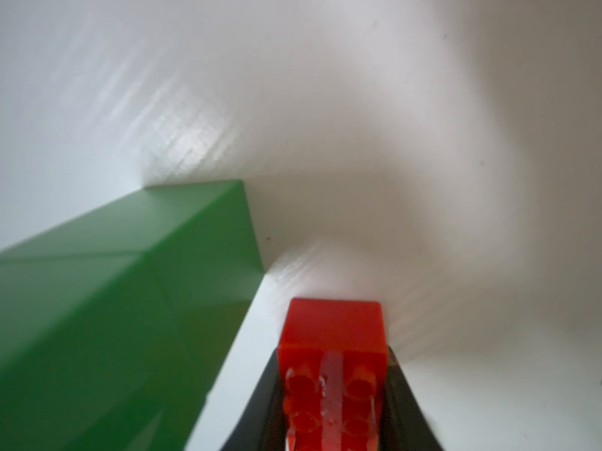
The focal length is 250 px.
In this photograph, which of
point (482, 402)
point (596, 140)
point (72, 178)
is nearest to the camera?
point (596, 140)

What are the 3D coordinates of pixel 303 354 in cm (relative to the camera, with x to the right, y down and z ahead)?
(0.1, 3.5, 7.4)

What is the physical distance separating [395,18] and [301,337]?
80mm

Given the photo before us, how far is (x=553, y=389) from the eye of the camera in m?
0.095

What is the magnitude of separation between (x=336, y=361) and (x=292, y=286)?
26mm

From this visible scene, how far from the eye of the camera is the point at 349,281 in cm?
8.4

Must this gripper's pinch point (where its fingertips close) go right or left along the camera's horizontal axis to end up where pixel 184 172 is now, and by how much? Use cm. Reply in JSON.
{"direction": "left", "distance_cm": 4.3}

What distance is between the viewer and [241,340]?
100 mm

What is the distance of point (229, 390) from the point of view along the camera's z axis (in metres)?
0.113

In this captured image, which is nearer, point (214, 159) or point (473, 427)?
point (214, 159)

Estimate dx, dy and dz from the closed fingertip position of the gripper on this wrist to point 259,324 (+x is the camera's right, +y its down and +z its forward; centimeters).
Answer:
(-2.6, -1.6, 0.0)

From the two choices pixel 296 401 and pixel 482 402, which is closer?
pixel 296 401

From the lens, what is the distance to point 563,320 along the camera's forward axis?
3.18 inches

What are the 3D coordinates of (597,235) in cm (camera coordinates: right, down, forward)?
(9.0, 0.3, 6.7)

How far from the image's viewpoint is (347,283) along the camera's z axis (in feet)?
0.277

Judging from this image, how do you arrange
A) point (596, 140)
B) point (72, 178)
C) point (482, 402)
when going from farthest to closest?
point (482, 402) > point (72, 178) > point (596, 140)

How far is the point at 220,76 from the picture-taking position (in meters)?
0.063

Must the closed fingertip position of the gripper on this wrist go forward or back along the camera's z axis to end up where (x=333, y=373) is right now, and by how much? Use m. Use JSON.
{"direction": "back", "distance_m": 0.021}

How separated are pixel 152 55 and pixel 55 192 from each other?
0.049 m

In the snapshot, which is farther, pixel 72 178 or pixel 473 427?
pixel 473 427

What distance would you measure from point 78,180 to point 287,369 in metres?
0.078

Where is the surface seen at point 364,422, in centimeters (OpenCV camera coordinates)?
(2.0, 5.6, 7.7)

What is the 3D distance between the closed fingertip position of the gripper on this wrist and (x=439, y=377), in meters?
0.046

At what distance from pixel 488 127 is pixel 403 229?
33mm

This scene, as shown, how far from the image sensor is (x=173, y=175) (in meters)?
0.075

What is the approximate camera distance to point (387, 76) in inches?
2.30

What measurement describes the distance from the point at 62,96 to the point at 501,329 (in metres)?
0.148
